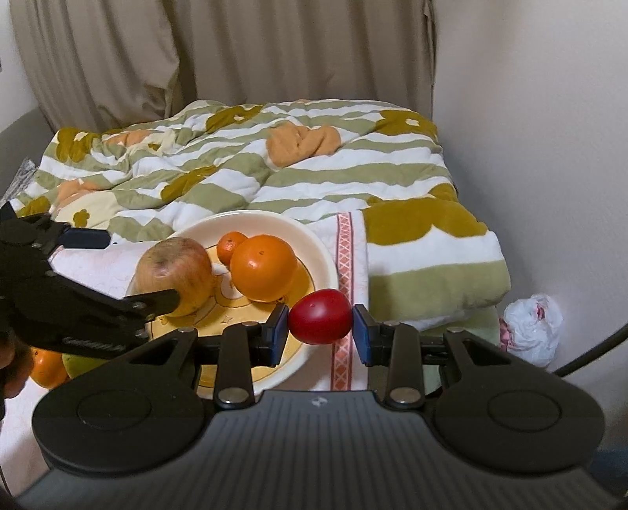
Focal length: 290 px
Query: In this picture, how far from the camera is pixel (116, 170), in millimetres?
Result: 846
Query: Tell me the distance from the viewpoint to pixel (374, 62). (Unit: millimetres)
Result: 1126
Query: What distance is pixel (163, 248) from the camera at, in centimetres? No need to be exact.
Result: 23
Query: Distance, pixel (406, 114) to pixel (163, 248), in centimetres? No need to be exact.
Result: 96
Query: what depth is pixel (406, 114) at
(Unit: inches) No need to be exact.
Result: 37
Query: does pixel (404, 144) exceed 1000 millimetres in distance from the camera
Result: nope
